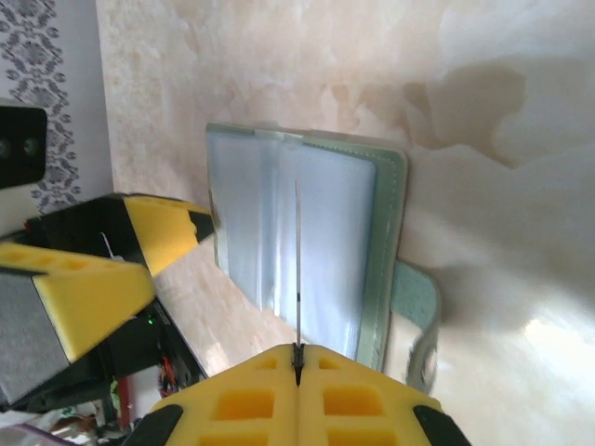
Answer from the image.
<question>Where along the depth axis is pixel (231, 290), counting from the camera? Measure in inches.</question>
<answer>It's roughly 10.7 inches from the lens.</answer>
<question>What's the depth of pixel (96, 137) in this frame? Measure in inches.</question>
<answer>It's 23.3 inches away.</answer>
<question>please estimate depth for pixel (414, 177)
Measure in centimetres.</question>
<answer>Maybe 12.9 centimetres.</answer>
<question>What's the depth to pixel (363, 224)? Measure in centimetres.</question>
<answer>Close to 14.6 centimetres.</answer>
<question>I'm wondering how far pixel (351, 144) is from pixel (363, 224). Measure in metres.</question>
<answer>Somewhere around 0.033 metres.</answer>
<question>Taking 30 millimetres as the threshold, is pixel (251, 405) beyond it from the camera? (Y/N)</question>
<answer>Y</answer>
